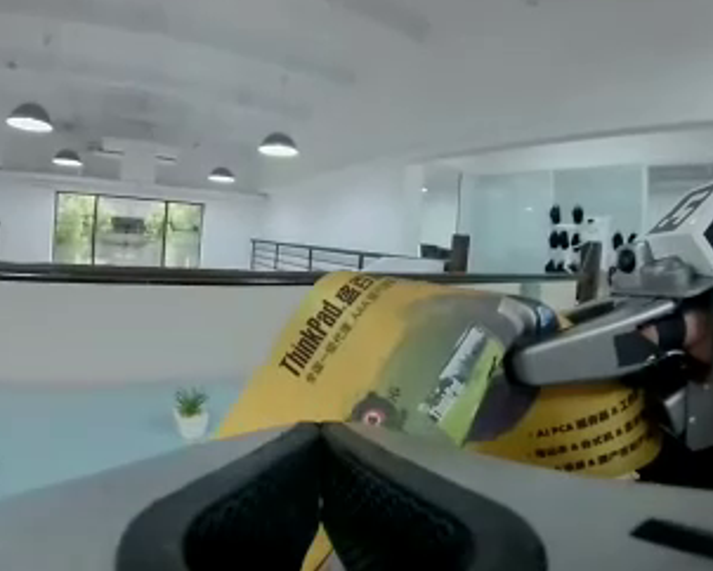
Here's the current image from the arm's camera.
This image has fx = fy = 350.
Between the point at (589, 53) and the point at (386, 126), the nearer to the camera turns out to be the point at (589, 53).
Subtracting the depth of the point at (421, 477) from that of the point at (227, 371) gives 0.84 metres.
In the real scene, the point at (421, 477) and the point at (615, 67) are separated by 3.67 metres, point to point.
The 3D distance between the point at (551, 90) and the point at (386, 126) comes to 2.17 metres.
